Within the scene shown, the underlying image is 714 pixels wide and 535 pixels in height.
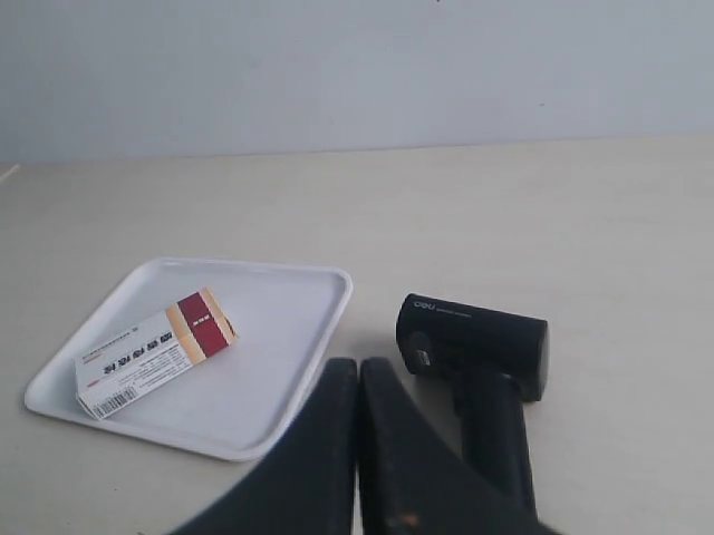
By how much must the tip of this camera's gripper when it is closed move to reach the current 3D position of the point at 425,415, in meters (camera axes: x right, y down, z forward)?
(0.047, 0.083, 0.261)

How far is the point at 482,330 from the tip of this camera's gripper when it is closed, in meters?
0.237

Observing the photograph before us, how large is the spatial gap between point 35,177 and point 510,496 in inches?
34.68

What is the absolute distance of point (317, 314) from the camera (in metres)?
0.484

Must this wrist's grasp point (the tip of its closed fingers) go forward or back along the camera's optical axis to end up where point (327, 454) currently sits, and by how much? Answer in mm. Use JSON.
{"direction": "back", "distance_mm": 41}

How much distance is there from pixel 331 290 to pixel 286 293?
46mm

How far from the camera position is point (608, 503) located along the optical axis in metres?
0.311

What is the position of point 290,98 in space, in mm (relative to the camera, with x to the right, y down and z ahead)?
(-80, -183, 676)

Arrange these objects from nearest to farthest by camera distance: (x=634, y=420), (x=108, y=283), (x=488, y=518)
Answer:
(x=488, y=518)
(x=634, y=420)
(x=108, y=283)

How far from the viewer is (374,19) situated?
57.1 centimetres

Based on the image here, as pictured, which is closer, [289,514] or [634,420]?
[289,514]

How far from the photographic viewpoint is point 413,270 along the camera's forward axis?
0.500 metres

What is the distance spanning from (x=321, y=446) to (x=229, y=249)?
53.6 centimetres

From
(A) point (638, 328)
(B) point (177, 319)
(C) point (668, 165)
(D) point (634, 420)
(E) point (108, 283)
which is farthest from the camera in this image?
(E) point (108, 283)

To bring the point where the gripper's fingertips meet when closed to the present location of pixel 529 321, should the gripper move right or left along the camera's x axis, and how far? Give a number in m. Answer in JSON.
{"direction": "right", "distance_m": 0.106}

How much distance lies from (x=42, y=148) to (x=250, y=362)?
2.183 feet

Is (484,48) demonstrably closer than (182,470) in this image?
No

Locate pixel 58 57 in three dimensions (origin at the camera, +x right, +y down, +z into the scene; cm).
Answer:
(-40.3, -25.8, 75.4)

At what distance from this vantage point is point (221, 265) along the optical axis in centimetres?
57.5

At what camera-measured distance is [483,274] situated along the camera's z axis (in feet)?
1.552

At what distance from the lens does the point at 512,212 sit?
528 millimetres

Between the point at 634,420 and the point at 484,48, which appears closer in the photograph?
the point at 634,420

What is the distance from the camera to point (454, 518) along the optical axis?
64 mm

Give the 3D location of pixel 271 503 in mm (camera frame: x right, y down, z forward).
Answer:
(-10, 31, 67)

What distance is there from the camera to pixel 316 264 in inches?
21.31

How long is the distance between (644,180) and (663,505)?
1.020 ft

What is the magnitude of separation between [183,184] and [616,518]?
2.052 ft
